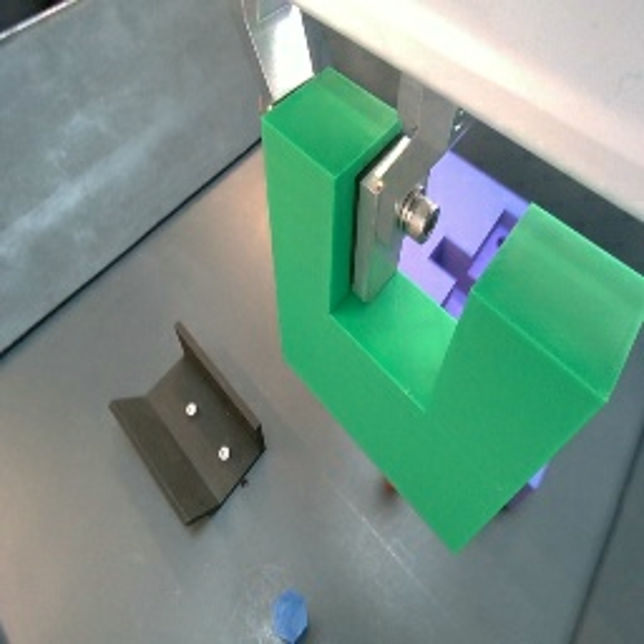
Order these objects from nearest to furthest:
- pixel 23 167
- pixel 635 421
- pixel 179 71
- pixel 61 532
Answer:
pixel 61 532 → pixel 635 421 → pixel 23 167 → pixel 179 71

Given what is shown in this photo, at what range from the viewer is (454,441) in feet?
0.393

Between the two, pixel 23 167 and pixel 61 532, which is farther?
pixel 23 167

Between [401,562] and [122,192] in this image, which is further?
[122,192]

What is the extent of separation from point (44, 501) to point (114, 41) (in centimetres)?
40.1

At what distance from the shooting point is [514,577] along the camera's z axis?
337 mm

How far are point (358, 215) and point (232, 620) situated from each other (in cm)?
30.5

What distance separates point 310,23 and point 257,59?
22.61 inches

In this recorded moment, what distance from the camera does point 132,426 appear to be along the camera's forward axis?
1.174ft

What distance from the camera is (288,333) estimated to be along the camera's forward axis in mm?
171

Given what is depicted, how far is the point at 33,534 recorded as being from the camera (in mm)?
351

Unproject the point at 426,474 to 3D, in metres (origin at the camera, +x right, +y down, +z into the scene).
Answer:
(0.041, 0.042, 0.142)

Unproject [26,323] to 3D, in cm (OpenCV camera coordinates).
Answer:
(-32.4, 0.1, 43.6)

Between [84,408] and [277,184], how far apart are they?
0.373 meters

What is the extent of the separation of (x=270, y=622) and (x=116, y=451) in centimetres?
19.2

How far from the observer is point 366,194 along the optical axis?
0.110 metres

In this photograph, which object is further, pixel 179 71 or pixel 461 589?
pixel 179 71

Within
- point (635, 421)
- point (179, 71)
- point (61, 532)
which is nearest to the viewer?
point (61, 532)

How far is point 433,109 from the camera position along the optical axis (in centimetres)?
9.5

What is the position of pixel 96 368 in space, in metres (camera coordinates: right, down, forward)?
(-0.236, 0.038, 0.423)

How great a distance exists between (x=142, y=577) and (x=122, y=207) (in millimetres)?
322

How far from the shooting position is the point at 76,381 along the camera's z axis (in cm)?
41.6

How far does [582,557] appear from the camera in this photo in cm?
34.3
